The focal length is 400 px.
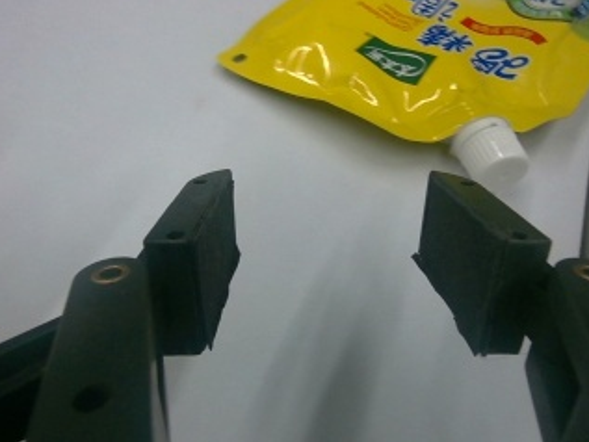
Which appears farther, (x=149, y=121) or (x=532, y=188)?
(x=149, y=121)

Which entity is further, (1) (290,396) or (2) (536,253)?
(1) (290,396)

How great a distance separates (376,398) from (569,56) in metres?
0.177

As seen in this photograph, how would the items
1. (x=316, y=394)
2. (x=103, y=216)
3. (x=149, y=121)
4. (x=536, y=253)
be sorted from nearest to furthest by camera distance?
(x=536, y=253) < (x=316, y=394) < (x=103, y=216) < (x=149, y=121)

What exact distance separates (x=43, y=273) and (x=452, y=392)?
143 mm

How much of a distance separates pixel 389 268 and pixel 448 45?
113mm

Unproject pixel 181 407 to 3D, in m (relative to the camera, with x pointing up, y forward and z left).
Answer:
(-0.055, 0.120, 0.034)

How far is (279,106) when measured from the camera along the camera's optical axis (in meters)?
0.187

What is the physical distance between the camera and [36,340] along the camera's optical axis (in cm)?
7.0

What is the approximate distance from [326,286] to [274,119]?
0.083 meters

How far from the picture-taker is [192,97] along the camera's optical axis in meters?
0.191

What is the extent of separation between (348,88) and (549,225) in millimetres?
96

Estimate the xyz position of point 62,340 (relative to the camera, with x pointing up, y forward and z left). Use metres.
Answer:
(-0.018, 0.060, 0.034)

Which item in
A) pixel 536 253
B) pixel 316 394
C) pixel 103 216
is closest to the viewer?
pixel 536 253

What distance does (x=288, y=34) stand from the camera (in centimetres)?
18.7

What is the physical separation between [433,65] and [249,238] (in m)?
0.111

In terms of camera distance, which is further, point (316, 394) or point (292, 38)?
point (292, 38)

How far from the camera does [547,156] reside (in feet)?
0.547

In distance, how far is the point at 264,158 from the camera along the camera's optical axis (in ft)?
0.559

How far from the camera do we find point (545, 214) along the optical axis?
0.152m

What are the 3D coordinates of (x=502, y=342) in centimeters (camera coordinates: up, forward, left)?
(-2.5, 8.1, -4.3)

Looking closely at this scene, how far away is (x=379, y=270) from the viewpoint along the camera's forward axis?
0.141 m

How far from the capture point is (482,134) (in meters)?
0.150
